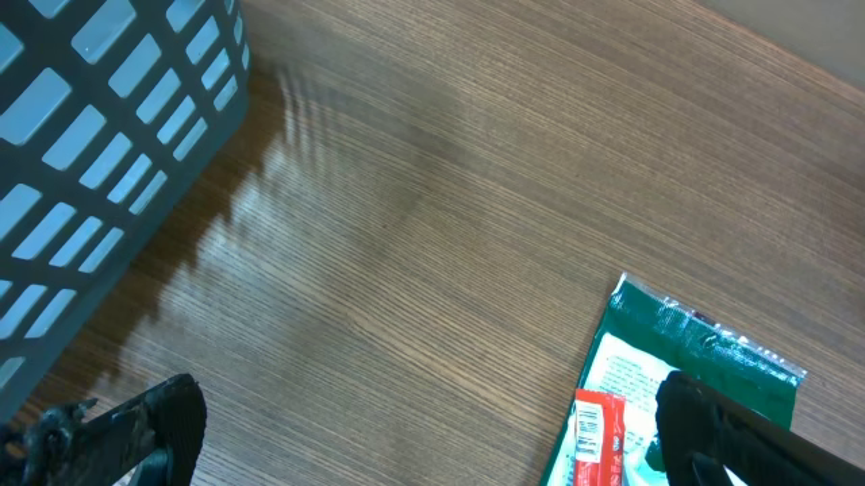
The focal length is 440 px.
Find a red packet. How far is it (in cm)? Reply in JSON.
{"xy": [599, 423], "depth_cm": 27.4}
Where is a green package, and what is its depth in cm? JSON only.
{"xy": [658, 338], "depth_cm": 29.4}
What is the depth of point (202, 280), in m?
0.276
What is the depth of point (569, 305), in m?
0.297
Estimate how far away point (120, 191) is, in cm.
21.1
